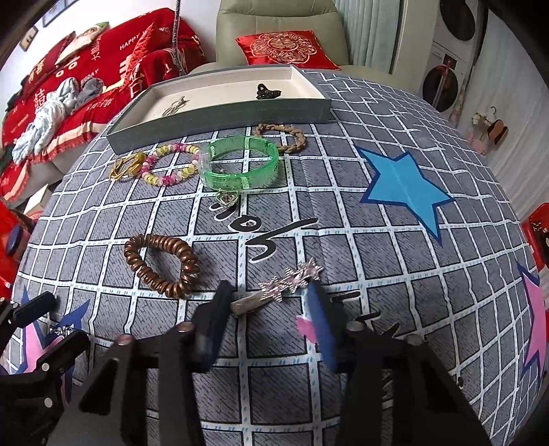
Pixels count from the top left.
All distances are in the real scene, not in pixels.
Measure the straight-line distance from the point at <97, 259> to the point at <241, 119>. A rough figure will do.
About 8 inches
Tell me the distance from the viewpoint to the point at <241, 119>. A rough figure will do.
About 9 inches
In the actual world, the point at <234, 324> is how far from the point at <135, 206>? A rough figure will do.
About 5 inches
